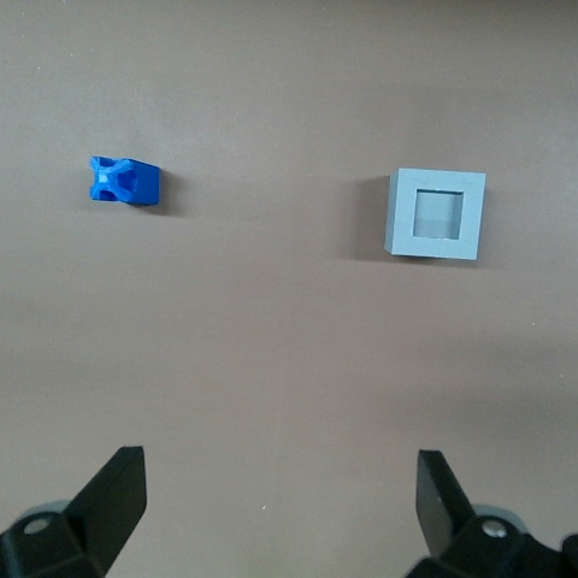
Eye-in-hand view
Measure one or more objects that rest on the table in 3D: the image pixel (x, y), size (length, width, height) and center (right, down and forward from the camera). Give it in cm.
blue plastic block: [129, 181], [5.0, 4.5, 8.7], [-18.0, -12.0, 53.4] cm

